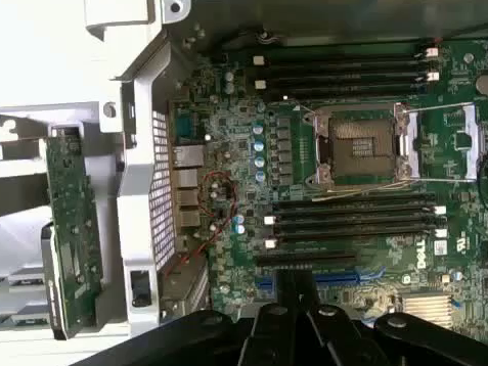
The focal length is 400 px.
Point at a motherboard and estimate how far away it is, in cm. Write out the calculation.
Pixel: (325, 159)
Edges: (341, 45), (349, 307)
Size in pixels = √((349 − 341)² + (307 − 45)²) = 262 px
Real size ≈ 23.7 cm
Distance from the camera = focal length × real size ÷ size in pixels = 400 × 23.7 ÷ 262 = 36.2 cm
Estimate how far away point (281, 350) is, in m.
0.086
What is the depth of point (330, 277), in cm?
36.0
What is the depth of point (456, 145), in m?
0.363
